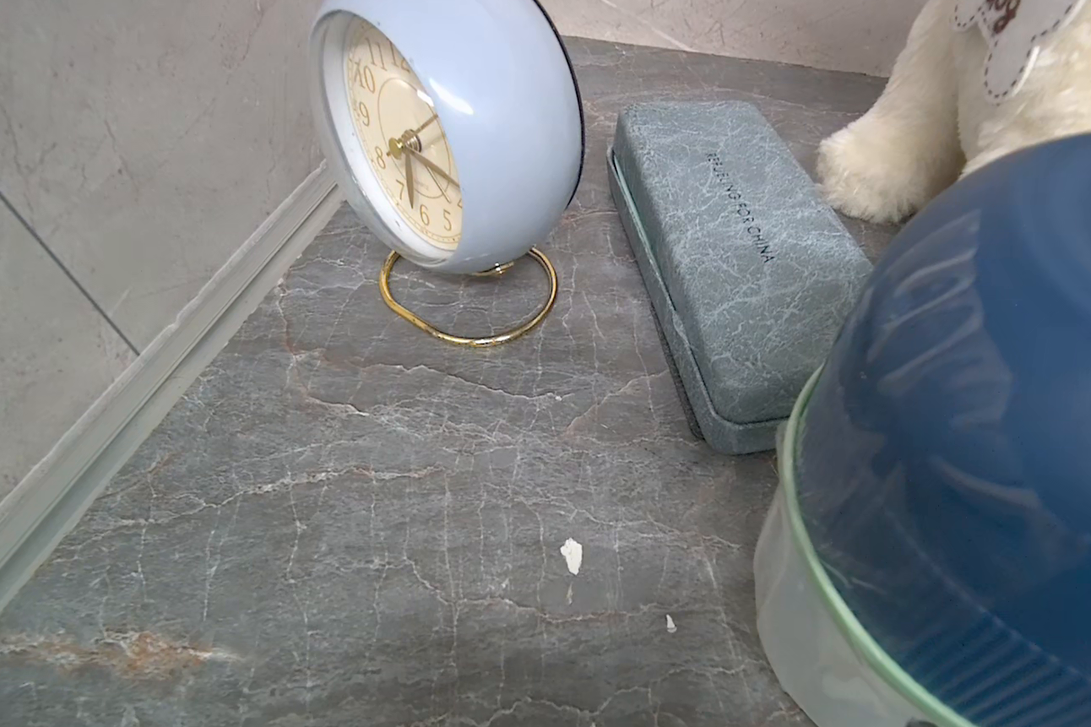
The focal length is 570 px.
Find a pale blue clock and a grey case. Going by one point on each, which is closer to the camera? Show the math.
Pale blue clock: at (447, 127), depth ≈ 16.6 cm
Grey case: at (736, 261), depth ≈ 19.5 cm
Compare the depths: 16.6 < 19.5
Answer: pale blue clock
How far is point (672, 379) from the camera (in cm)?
20.8
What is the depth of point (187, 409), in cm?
19.9
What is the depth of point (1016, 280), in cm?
7.4
